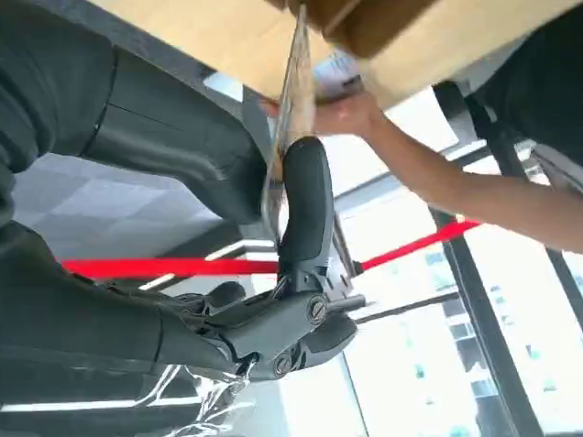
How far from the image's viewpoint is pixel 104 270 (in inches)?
31.93

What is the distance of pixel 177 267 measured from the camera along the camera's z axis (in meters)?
0.973

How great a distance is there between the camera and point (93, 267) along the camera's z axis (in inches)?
31.32

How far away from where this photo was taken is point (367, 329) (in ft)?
12.130
